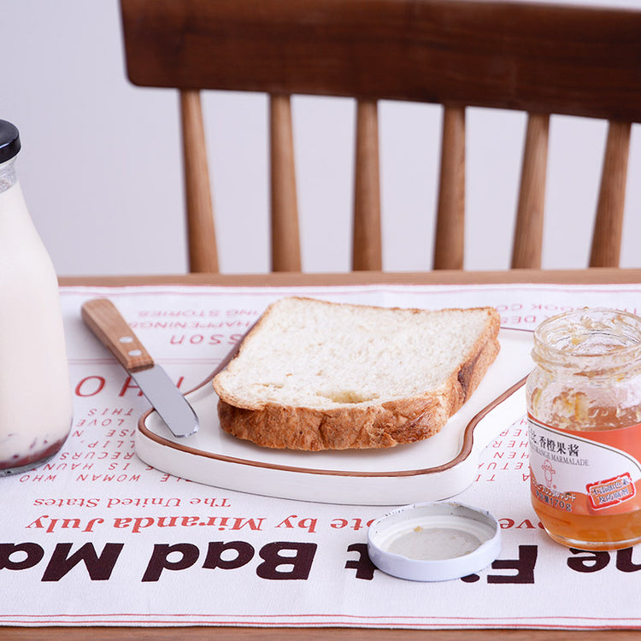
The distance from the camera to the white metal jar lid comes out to 56.9 centimeters.
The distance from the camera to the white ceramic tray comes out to 61.5 centimeters.
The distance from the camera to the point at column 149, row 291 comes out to 82.6 centimeters.
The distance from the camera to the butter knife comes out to 70.9 centimeters.
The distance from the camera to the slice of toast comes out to 68.3 centimeters.
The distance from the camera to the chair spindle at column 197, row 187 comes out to 94.7 centimeters.
